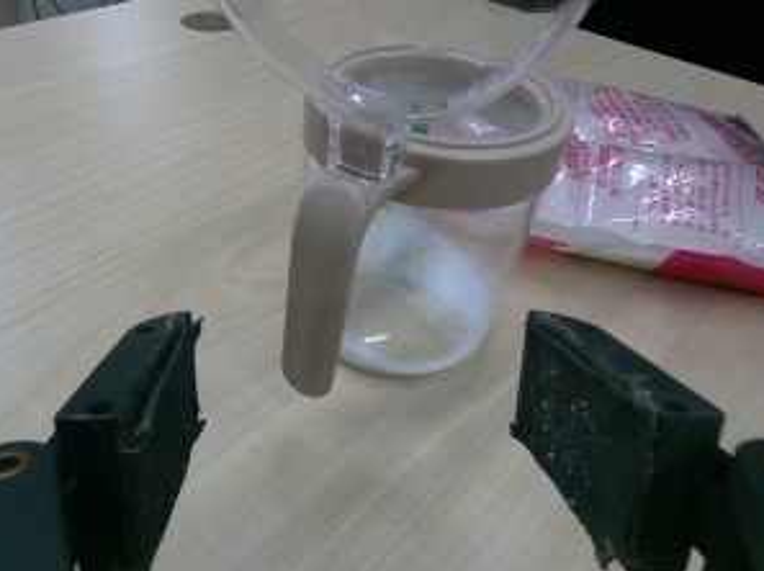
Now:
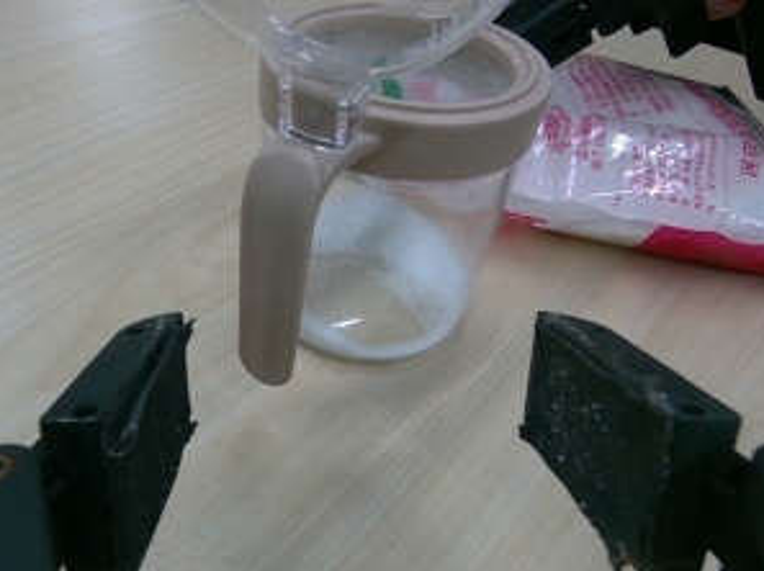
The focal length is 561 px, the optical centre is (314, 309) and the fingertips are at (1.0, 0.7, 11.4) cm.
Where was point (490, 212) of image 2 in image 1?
[515, 236]
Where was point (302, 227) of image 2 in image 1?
[348, 253]
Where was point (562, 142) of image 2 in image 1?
[581, 171]
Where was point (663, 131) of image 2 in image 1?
[679, 160]
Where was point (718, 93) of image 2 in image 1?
[733, 124]
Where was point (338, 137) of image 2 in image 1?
[382, 171]
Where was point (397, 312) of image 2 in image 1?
[424, 329]
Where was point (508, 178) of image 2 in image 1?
[533, 207]
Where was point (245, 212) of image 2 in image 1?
[296, 239]
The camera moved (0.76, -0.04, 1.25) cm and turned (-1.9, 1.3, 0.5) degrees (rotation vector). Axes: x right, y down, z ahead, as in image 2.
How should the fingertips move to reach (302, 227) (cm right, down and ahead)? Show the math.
Same point in image 1: (348, 253)
Lens distortion: small
Without the rotation = (348, 253) rotated by (1.9, -1.3, -0.5) degrees = (335, 234)
Disparity in x = 335 - 302 = 33 px
Pixels from centre = 335 - 314 = 21 px
Depth = (focal length × move right - pixels from centre × move ahead) / disparity = (561 × 0.76 - 21 × 1.25) / 33 = (426.36 - 26.25) / 33 = 400.11 / 33 = 12.1 cm
Right of the camera = (x - centre x) × depth / focal length = (302 - 314) × 12.1 / 561 = -0.3 cm
Down from the camera = (y - centre y) × depth / focal length = (227 - 309) × 12.1 / 561 = -1.8 cm
Offset = (right, down, depth) - fingertips = (-0.3, -1.8, 12.1) - (1.0, 0.7, 11.4) = (-1.3, -2.5, 0.7) cm
If I closed now, would that point be between the fingertips? no
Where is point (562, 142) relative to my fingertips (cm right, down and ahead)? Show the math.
Same point in image 1: (581, 171)
Lens distortion: small
Without the rotation = (581, 171) rotated by (1.9, -1.3, -0.5) degrees = (567, 150)
Disparity in y = 150 - 142 = 8 px, too small to triangulate
Estimated depth ≈ 22.9 cm
Right of the camera = (x - centre x) × depth / focal length = (562 - 314) × 22.9 / 561 = 10.1 cm
Down from the camera = (y - centre y) × depth / focal length = (142 - 309) × 22.9 / 561 = -6.8 cm
Offset = (right, down, depth) - fingertips = (10.1, -6.8, 22.9) - (1.0, 0.7, 11.4) = (9.1, -7.5, 11.5) cm
If I closed now, would that point be between the fingertips? no
